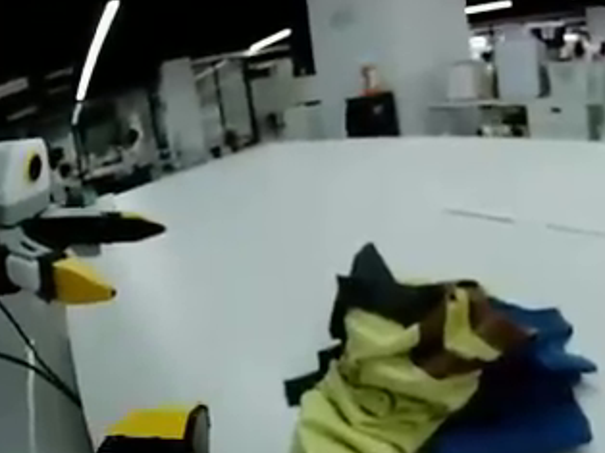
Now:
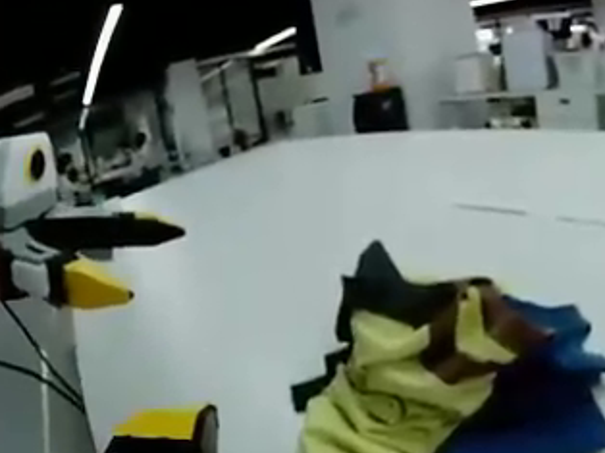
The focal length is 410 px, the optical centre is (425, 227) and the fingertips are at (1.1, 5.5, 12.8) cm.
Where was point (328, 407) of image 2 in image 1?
[321, 401]
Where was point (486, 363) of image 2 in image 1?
[472, 360]
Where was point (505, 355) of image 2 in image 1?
[491, 353]
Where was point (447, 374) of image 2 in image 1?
[436, 370]
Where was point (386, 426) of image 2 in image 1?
[376, 419]
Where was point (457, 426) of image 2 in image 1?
[444, 420]
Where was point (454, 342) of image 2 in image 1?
[443, 340]
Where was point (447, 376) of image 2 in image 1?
[436, 372]
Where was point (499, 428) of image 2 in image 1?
[484, 423]
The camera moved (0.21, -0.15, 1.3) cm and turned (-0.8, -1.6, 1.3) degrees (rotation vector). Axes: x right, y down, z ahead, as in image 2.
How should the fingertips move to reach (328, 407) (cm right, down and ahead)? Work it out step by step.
Same point in image 1: (321, 401)
Lens distortion: noticeable, but triangulation still works here
With the camera's turn undone = (321, 401) rotated by (0.8, 1.6, -1.3) degrees = (338, 395)
Shift in y = 395 - 407 = -12 px
Pixels from centre = 395 - 227 = 168 px
Depth = (focal length * move down - pixels from centre * move ahead) / shift = (410 * (-0.15) - 168 * 1.3) / (-12) = (-61.5 - 218.4) / (-12) = -279.9 / (-12) = 23.3 cm
Right of the camera ≈ -6.1 cm
Down from the camera ≈ 11.3 cm
Offset = (right, down, depth) - fingertips = (-6.1, 11.3, 23.3) - (1.1, 5.5, 12.8) = (-7.2, 5.8, 10.5) cm
Would closing now pinch that exact spot? no
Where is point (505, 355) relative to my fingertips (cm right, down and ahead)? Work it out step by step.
Same point in image 1: (491, 353)
Lens distortion: small
With the camera's turn undone = (491, 353) rotated by (0.8, 1.6, -1.3) degrees = (505, 346)
Shift in y = 346 - 355 = -9 px, too small to triangulate
Estimated depth ≈ 21.4 cm
Right of the camera ≈ 4.4 cm
Down from the camera ≈ 7.0 cm
Offset = (right, down, depth) - fingertips = (4.4, 7.0, 21.4) - (1.1, 5.5, 12.8) = (3.3, 1.5, 8.6) cm
Would closing now pinch that exact spot? no
